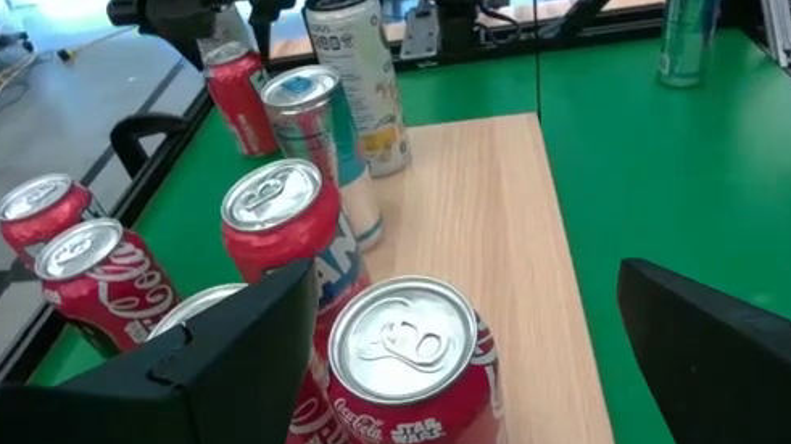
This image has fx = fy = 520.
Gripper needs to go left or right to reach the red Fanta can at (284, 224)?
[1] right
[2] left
[2] left
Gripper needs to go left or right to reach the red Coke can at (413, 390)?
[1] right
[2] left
[2] left
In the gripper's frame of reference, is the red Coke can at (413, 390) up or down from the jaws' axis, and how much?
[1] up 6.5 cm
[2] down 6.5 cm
[2] down 6.5 cm
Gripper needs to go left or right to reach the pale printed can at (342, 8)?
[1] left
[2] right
[1] left
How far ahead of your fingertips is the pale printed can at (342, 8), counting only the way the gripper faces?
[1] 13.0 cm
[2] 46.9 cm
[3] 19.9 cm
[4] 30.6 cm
[4] 30.6 cm
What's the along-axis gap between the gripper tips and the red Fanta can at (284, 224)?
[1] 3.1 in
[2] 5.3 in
[2] 5.3 in
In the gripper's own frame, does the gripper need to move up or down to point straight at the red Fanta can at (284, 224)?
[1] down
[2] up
[1] down
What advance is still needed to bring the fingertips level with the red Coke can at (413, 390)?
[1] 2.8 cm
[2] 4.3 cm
[2] 4.3 cm
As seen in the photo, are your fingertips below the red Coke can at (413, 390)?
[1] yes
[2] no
[2] no
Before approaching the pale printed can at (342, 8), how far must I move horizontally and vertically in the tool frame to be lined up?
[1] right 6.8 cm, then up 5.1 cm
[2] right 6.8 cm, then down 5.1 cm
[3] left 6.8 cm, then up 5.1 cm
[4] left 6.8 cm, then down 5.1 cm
[3] left 6.8 cm, then up 5.1 cm
